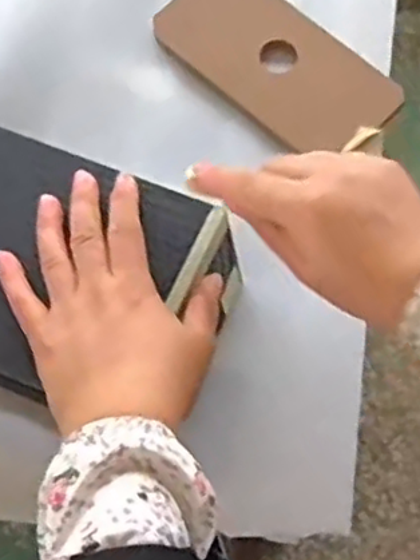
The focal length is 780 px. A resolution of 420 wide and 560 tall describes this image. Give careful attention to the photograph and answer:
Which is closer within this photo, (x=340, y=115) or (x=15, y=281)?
(x=15, y=281)

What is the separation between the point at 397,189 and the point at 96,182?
17.5 centimetres

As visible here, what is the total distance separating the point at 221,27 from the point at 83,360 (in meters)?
0.335

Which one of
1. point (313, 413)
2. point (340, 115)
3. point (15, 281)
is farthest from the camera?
point (340, 115)

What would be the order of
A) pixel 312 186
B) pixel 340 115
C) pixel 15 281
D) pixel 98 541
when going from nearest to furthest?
pixel 98 541 → pixel 312 186 → pixel 15 281 → pixel 340 115

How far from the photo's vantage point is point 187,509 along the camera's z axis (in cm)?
34.4

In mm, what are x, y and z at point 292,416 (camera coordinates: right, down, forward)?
(55, 91, 512)

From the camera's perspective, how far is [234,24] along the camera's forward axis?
24.51 inches

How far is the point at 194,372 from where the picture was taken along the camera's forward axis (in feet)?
1.329

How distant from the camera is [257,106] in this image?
59.6 cm

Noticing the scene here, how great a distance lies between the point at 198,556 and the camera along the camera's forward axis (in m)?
0.341

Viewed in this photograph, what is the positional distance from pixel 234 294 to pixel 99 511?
0.239 meters

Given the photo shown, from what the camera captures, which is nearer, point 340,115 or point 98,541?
point 98,541

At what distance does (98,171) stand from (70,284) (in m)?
0.075

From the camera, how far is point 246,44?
24.27 inches

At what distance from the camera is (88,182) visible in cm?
45.8

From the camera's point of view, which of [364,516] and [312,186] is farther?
[364,516]

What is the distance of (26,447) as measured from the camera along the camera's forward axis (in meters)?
0.537

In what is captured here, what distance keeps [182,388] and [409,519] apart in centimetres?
42.2

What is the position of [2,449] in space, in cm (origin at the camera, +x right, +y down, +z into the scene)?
(-13.9, 11.5, 53.8)

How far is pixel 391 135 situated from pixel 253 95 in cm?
33.3

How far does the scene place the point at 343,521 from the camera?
0.477 meters

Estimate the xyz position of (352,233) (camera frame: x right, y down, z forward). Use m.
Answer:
(0.068, -0.022, 0.368)
